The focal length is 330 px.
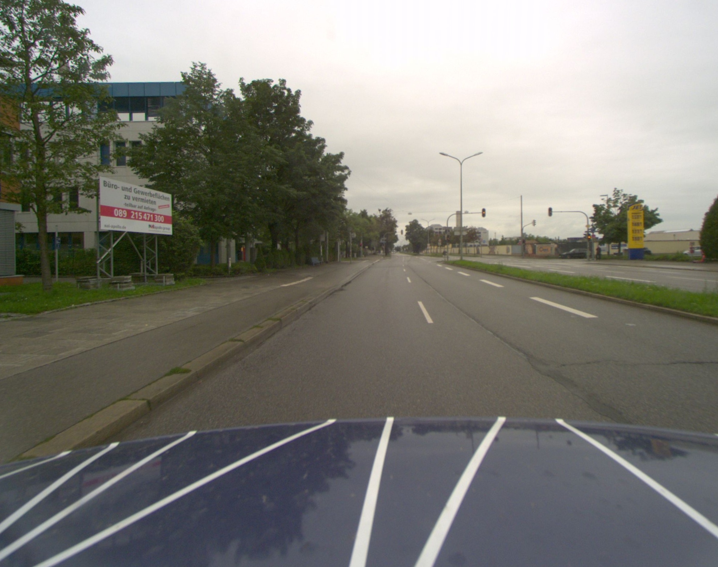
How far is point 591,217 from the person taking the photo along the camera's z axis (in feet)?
111

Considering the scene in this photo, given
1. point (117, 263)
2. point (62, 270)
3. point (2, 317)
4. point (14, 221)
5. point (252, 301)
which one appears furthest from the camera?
point (62, 270)

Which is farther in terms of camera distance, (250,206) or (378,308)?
(250,206)

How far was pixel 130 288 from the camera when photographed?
10.8 m

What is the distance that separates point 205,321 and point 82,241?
31.1m

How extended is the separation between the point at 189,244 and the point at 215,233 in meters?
4.60

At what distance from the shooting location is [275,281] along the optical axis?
55.5 feet

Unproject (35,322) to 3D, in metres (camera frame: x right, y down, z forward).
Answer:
(-6.58, 0.76, 7.63)

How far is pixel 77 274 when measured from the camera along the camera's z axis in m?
21.2

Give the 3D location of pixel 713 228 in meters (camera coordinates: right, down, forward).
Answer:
(27.46, -4.21, 22.56)

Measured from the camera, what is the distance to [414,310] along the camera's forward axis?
9277mm

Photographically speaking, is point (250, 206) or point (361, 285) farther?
point (250, 206)

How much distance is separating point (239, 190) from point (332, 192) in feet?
21.5

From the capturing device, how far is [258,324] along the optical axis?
7.63 m

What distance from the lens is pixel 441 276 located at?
19.6m

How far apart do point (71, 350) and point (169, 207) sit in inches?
326

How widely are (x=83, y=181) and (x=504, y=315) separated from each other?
12280mm

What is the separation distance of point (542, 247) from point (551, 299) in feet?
161

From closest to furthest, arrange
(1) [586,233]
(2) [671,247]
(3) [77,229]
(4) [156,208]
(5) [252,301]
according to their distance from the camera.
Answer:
(5) [252,301]
(4) [156,208]
(3) [77,229]
(1) [586,233]
(2) [671,247]

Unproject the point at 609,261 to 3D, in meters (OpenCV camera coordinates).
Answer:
(28.05, -2.37, 34.03)

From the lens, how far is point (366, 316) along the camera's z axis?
867 centimetres

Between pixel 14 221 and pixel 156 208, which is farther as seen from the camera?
pixel 14 221

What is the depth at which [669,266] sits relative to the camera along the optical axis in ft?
80.3
